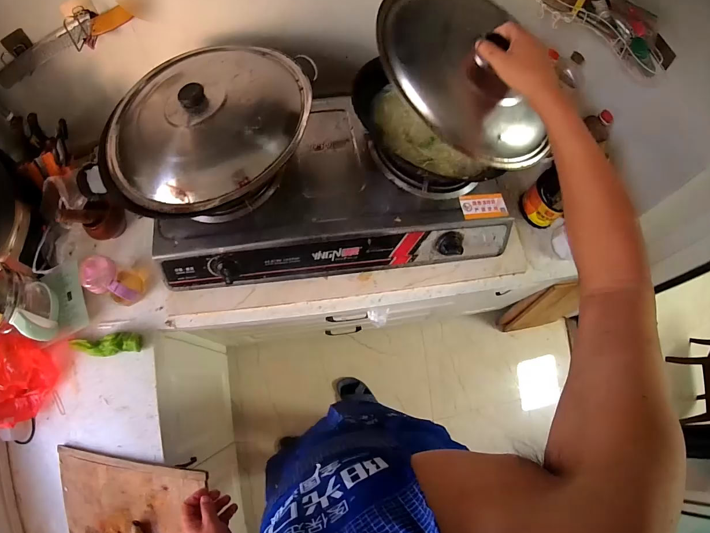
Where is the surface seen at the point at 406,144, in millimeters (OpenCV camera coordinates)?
(95, -214, 603)

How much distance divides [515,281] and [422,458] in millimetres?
581

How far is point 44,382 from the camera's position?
0.570 m

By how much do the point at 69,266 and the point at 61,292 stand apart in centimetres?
6.8

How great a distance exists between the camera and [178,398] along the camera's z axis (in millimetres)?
841

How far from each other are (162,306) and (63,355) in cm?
29.9

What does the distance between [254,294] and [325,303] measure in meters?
0.145

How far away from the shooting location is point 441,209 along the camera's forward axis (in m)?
0.655

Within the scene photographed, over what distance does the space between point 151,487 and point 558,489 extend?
0.733 meters

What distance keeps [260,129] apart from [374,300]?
15.63 inches

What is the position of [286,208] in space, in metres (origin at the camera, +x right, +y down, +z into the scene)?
(-0.121, -0.103, 0.624)

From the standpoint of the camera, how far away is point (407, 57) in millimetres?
407

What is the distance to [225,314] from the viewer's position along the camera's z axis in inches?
27.37

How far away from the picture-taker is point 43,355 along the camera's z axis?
1.873 ft

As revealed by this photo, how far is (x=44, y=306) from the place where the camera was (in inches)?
22.58

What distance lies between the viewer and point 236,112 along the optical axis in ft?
1.637

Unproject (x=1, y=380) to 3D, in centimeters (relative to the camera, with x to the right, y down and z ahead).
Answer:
(-75.1, 25.0, 45.6)

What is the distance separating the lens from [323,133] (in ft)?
2.315
